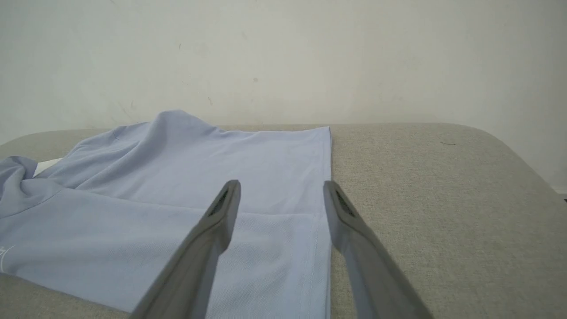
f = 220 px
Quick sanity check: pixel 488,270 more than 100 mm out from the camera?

Yes.

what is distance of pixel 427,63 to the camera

43.4 cm.

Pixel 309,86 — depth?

49.6 cm.

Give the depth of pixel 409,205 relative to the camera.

23.5 cm.

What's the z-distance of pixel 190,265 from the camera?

6.4 cm.

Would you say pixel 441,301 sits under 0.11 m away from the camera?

No.

